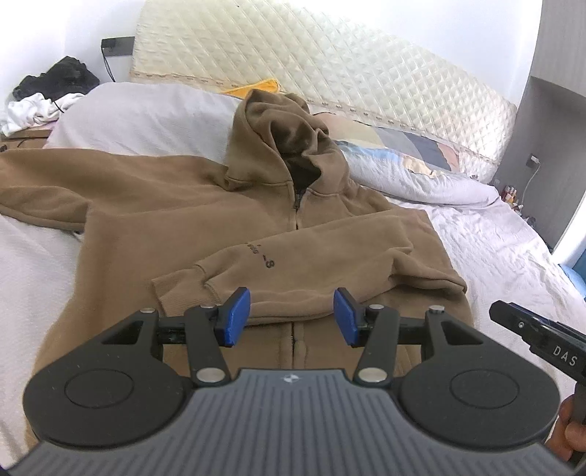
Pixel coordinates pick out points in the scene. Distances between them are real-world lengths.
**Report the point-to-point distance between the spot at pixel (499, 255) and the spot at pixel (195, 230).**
77.5 cm

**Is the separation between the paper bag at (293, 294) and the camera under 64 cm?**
Paper bag not visible

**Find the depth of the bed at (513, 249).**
67.8 cm

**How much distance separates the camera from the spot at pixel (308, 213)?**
50.4 cm

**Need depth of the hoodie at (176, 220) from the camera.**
38.7 cm

